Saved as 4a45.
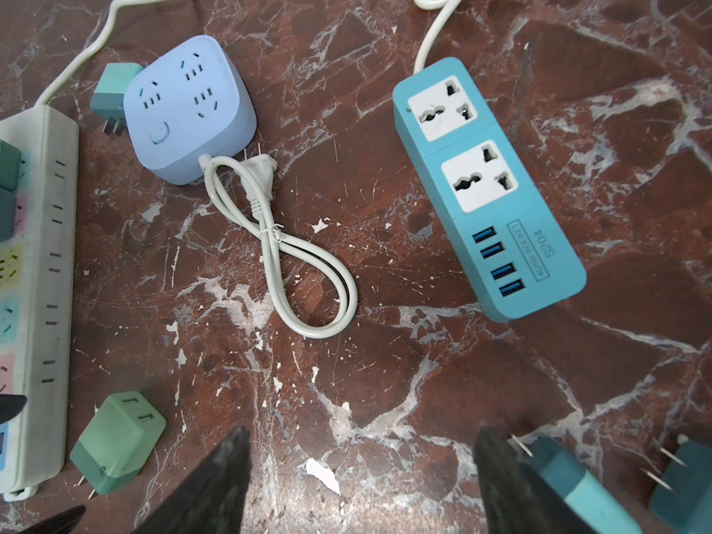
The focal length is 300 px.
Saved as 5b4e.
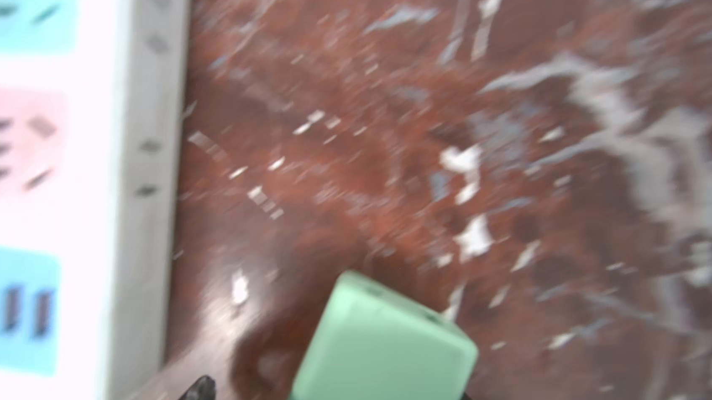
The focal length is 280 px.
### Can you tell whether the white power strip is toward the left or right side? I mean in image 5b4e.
left

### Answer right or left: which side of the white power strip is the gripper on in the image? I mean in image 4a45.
right

